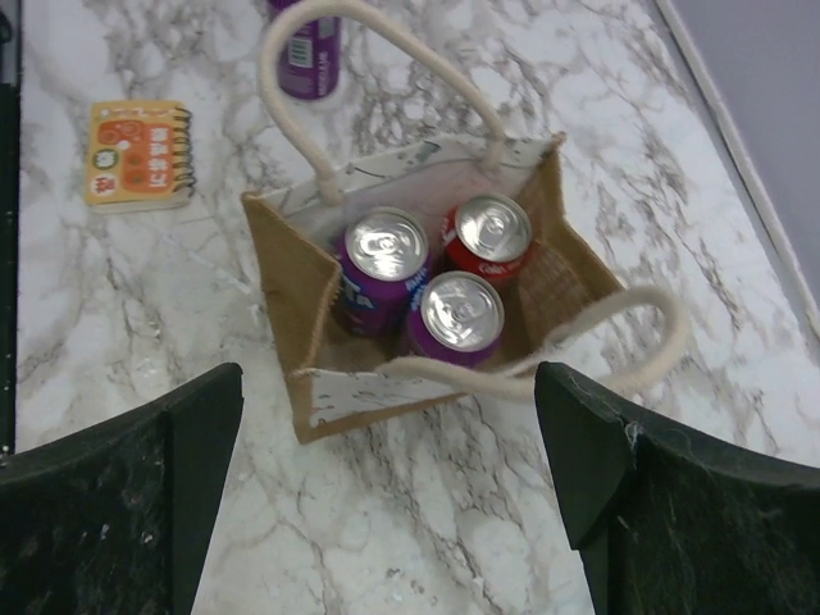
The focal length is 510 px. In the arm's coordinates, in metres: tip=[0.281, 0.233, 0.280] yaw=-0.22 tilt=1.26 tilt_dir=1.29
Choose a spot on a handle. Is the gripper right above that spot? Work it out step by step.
Handle: at (397, 35)
Going straight down, the gripper lands at: (338, 457)
Offset right in the picture ≈ 0.012 m
Offset up in the picture ≈ 0.200 m
Picture right, in the arm's axes = (cos(yaw), sin(yaw)) = (cos(-0.22), sin(-0.22)) = (0.976, -0.218)
Picture up, in the arm's axes = (-sin(yaw), cos(yaw)) = (0.218, 0.976)
Move = offset right × picture right + offset up × picture up = 0.012 × (0.976, -0.218) + 0.200 × (0.218, 0.976) = (0.055, 0.193) m
New position = tip + move = (0.281, 0.233) + (0.055, 0.193) = (0.336, 0.426) m
Length of the move = √(0.055² + 0.193²) = 0.201 m
Lined up (within 0.02 m)? 0.201 ≥ 0.02, so no
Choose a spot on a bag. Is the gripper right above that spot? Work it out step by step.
Bag: at (346, 381)
Going straight down, the gripper lands at: (338, 457)
Offset right in the picture ≈ -0.004 m
Offset up in the picture ≈ 0.025 m
Picture right, in the arm's axes = (cos(yaw), sin(yaw)) = (cos(-0.22), sin(-0.22)) = (0.976, -0.218)
Picture up, in the arm's axes = (-sin(yaw), cos(yaw)) = (0.218, 0.976)
Move = offset right × picture right + offset up × picture up = -0.004 × (0.976, -0.218) + 0.025 × (0.218, 0.976) = (0.002, 0.025) m
New position = tip + move = (0.281, 0.233) + (0.002, 0.025) = (0.283, 0.258) m
Length of the move = √(0.002² + 0.025²) = 0.025 m
Lined up (within 0.02 m)? 0.025 ≥ 0.02, so no
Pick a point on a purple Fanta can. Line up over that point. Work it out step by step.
Purple Fanta can: at (309, 60)
Going straight down, the gripper lands at: (338, 457)
Offset right in the picture ≈ -0.043 m
Offset up in the picture ≈ 0.333 m
Picture right, in the arm's axes = (cos(yaw), sin(yaw)) = (cos(-0.22), sin(-0.22)) = (0.976, -0.218)
Picture up, in the arm's axes = (-sin(yaw), cos(yaw)) = (0.218, 0.976)
Move = offset right × picture right + offset up × picture up = -0.043 × (0.976, -0.218) + 0.333 × (0.218, 0.976) = (0.031, 0.334) m
New position = tip + move = (0.281, 0.233) + (0.031, 0.334) = (0.312, 0.567) m
Length of the move = √(0.031² + 0.334²) = 0.335 m
Already lined up (within 0.02 m)? 0.335 ≥ 0.02, so no
